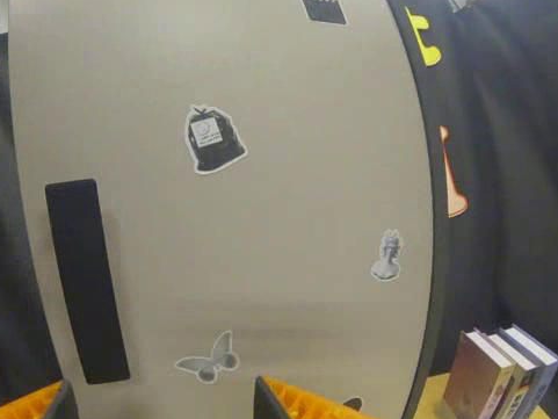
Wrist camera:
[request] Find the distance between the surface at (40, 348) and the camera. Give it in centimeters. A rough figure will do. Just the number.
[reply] 85
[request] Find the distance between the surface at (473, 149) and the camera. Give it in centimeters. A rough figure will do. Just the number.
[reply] 104
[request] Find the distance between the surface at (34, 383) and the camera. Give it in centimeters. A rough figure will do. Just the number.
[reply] 84
